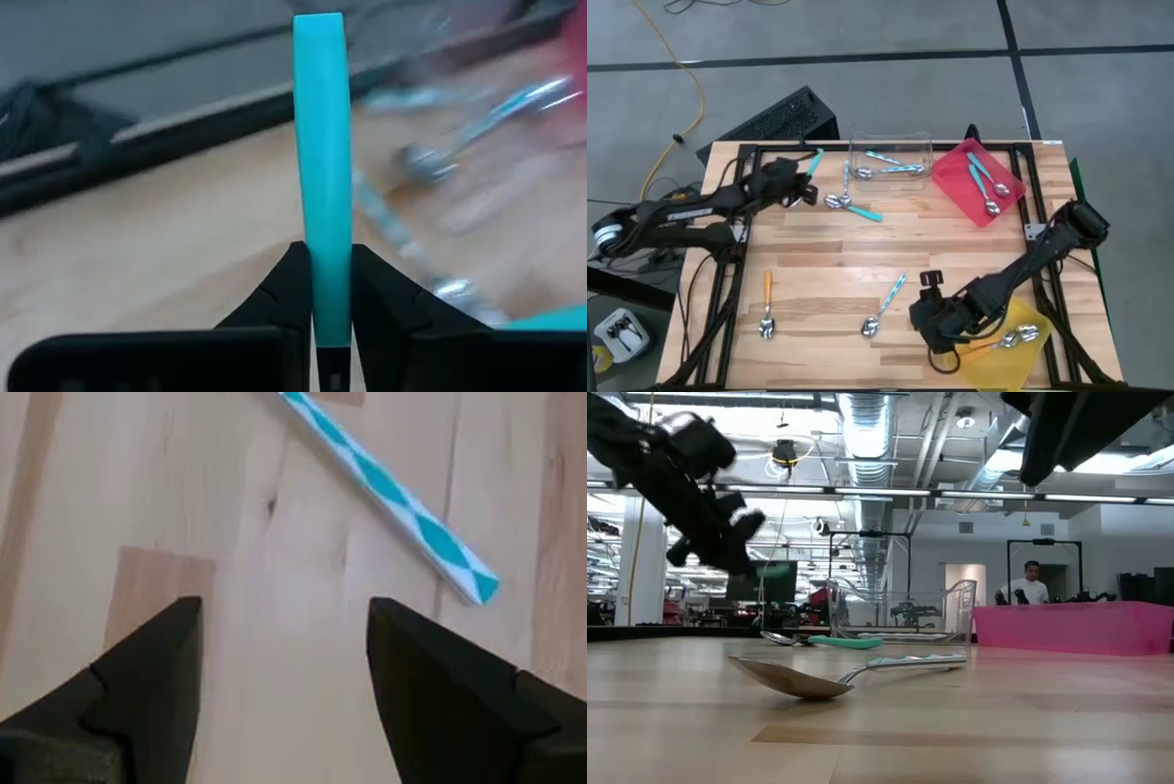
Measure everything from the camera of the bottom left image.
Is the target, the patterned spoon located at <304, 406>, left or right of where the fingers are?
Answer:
right
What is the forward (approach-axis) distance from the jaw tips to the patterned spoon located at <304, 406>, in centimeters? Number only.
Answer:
13.1
